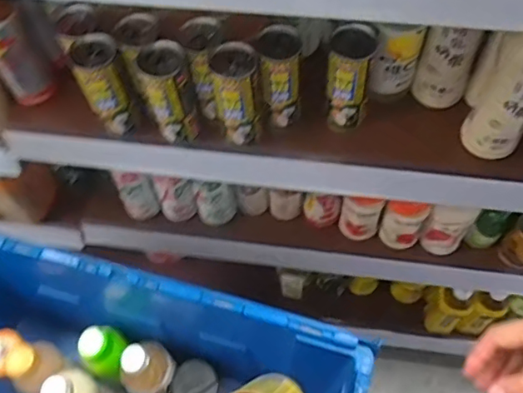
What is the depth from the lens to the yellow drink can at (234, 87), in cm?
64.1
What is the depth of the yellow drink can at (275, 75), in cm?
64.6
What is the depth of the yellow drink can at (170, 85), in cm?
64.7
